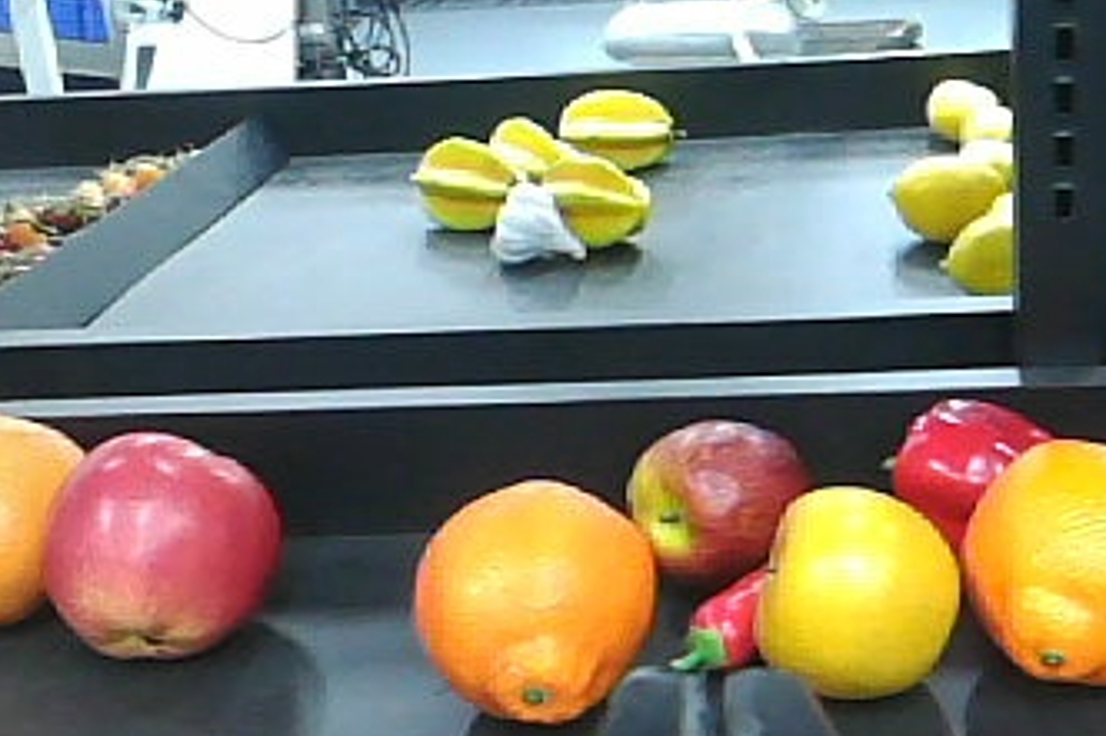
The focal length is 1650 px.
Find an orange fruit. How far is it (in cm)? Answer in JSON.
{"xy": [534, 587], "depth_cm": 61.8}
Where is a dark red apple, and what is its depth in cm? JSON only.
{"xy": [164, 534], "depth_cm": 68.1}
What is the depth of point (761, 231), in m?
1.267
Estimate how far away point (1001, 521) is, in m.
0.638
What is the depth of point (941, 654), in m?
0.674
